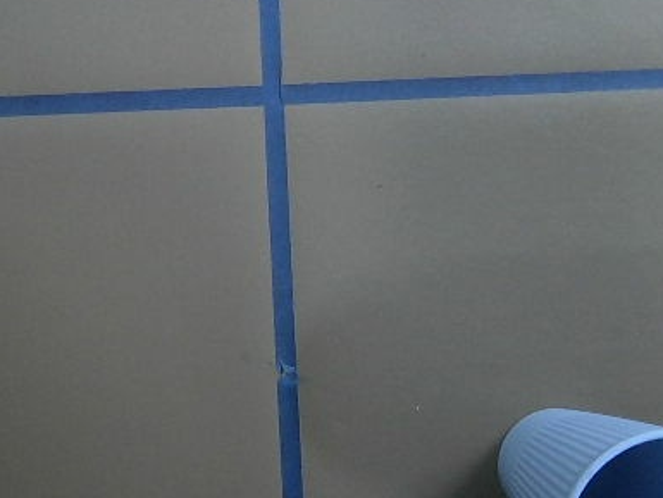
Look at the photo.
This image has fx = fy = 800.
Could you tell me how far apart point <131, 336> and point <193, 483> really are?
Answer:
8cm
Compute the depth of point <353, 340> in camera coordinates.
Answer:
39cm
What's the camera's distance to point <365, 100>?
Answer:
39cm
